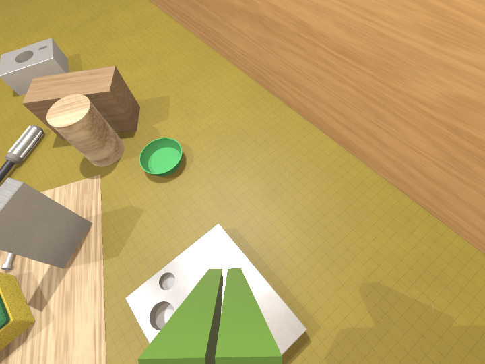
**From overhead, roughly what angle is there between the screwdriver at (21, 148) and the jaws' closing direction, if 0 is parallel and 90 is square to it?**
Roughly 72°

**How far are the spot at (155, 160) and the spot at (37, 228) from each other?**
Roughly 15 cm

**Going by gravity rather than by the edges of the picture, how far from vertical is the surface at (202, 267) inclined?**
Roughly 90°

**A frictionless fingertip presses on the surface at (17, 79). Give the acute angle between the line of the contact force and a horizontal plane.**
Roughly 0°

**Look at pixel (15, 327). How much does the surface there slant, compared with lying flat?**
Roughly 90°

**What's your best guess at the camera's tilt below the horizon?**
Roughly 61°

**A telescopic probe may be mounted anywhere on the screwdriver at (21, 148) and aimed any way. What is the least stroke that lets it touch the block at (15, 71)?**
Roughly 10 cm

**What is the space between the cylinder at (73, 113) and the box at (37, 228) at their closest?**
Roughly 7 cm

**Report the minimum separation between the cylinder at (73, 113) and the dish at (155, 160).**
Roughly 4 cm

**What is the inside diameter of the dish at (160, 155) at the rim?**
Roughly 5 cm

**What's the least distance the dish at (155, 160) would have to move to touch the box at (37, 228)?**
Roughly 9 cm

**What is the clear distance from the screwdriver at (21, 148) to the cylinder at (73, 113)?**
Roughly 9 cm

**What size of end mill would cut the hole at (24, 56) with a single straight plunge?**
Roughly 3 cm

